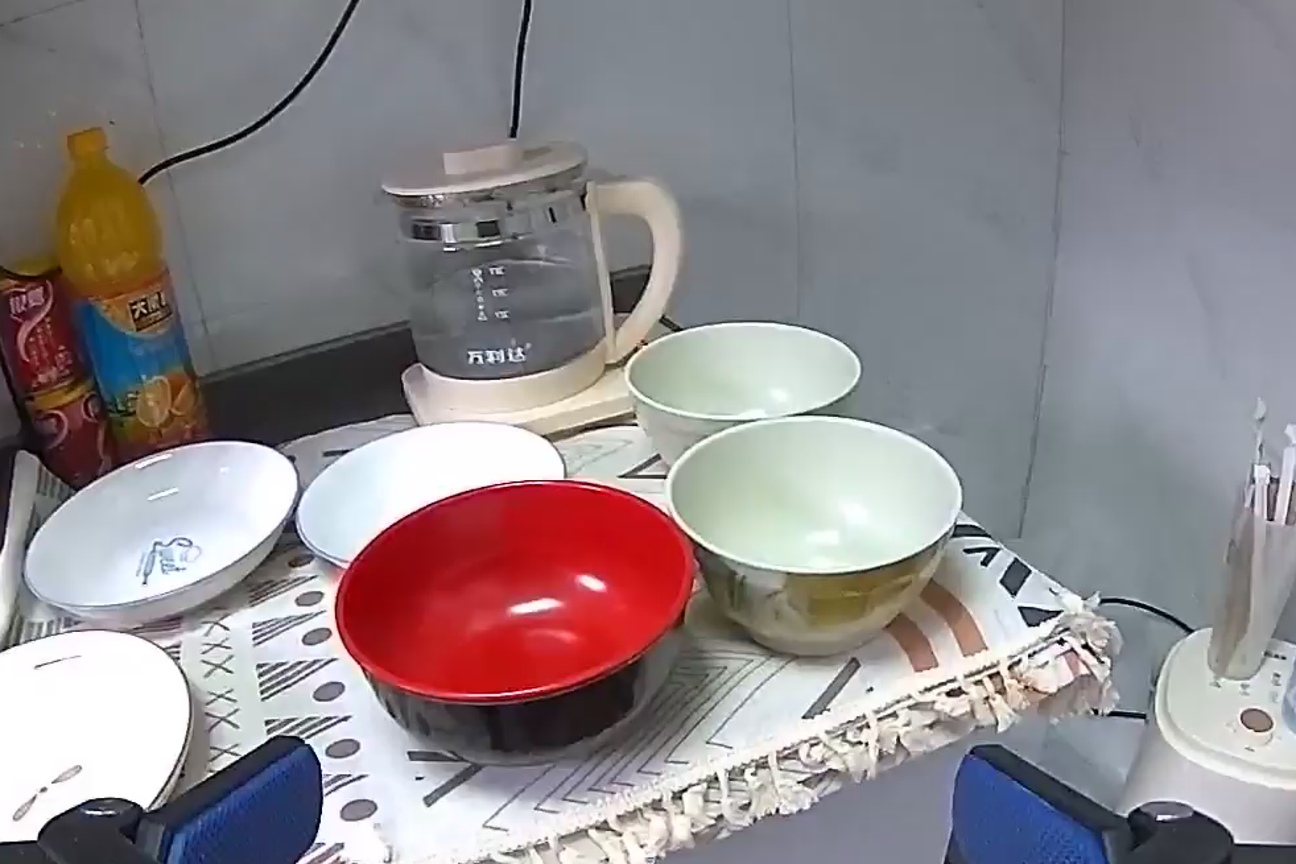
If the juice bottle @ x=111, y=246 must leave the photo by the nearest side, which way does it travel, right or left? left
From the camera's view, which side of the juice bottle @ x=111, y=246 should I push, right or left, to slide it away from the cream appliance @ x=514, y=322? right
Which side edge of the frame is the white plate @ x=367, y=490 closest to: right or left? left
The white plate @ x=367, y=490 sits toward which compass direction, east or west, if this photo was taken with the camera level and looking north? west
